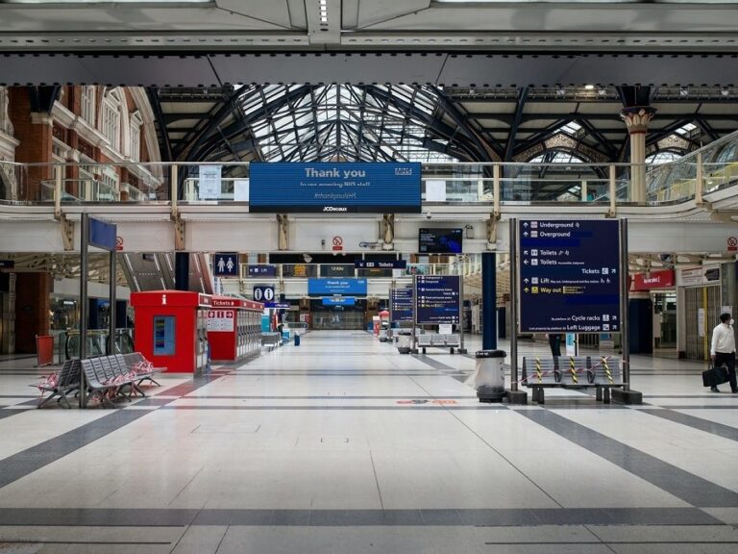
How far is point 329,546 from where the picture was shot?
197 inches

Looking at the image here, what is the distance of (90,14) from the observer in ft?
14.4

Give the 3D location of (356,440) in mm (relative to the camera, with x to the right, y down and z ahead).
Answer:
(-153, 2048, 9220)

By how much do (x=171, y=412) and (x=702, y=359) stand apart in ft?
69.4

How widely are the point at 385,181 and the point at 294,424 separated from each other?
9939 mm

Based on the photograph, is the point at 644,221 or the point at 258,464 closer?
the point at 258,464

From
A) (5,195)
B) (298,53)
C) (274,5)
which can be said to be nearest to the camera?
(274,5)

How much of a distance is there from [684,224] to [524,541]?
55.1 ft

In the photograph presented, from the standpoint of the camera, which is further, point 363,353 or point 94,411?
point 363,353

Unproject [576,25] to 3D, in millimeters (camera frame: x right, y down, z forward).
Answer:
(1303, -1584, 4707)

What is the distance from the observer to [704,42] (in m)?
4.91

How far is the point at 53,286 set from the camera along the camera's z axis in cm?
3113

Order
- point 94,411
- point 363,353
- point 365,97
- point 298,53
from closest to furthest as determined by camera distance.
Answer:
point 298,53 < point 94,411 < point 363,353 < point 365,97

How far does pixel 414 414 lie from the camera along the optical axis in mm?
11877

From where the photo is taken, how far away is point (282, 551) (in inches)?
193

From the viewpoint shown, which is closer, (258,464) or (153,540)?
(153,540)

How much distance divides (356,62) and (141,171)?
16.5 meters

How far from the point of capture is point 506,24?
184 inches

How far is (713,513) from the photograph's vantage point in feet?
19.7

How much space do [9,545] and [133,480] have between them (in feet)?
6.47

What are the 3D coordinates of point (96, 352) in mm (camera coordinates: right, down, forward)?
(-8934, 2475, 23833)

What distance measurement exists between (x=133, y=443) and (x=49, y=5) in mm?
6004

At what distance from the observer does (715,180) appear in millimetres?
16569
